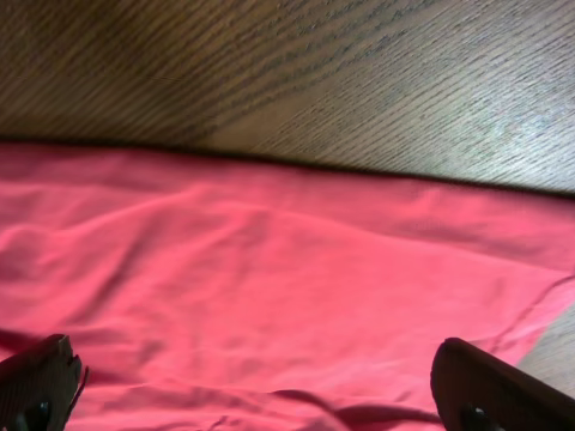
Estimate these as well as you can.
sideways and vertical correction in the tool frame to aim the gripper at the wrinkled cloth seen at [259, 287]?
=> right: 0.2 cm, down: 4.5 cm
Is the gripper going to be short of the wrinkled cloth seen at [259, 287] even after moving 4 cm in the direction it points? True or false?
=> true
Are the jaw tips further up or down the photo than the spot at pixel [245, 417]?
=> up
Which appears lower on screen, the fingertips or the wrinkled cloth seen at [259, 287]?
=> the fingertips
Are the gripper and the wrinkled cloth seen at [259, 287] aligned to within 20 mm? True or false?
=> false
